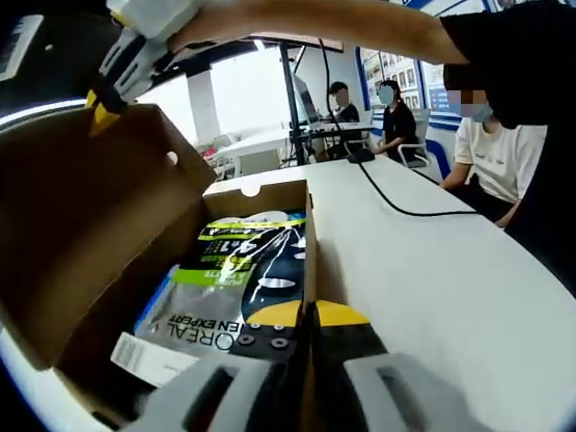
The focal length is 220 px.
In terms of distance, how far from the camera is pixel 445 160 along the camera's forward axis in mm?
2029

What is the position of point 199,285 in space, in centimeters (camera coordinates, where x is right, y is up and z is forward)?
(-7.2, -5.6, 16.1)

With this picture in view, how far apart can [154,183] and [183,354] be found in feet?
0.679

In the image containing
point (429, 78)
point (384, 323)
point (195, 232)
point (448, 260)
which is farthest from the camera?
point (429, 78)

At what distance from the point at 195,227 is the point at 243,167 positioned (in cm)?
239.6

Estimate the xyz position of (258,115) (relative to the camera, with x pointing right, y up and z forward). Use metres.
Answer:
(-0.636, 2.103, 4.266)

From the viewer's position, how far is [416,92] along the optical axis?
7.182 ft

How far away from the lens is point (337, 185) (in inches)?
19.88

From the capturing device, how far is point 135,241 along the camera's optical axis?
0.574 feet

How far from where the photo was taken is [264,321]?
0.092 metres

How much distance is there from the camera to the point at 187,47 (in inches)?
6.54

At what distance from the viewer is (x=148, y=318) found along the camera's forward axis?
0.131 metres

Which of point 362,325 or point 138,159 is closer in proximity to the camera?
point 362,325

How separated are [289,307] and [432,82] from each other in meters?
2.797

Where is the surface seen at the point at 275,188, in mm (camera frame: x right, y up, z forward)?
(-16, 35, 280)

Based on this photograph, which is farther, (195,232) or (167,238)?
(195,232)

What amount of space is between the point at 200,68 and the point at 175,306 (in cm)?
543.1

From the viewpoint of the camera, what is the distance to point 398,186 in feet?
1.416

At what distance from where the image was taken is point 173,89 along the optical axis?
4126mm

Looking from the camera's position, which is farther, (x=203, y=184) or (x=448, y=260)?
(x=203, y=184)

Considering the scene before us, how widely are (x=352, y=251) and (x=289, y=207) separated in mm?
101

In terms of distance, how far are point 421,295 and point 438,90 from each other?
102.39 inches

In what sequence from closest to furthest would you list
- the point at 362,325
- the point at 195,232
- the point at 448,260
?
the point at 362,325 < the point at 448,260 < the point at 195,232
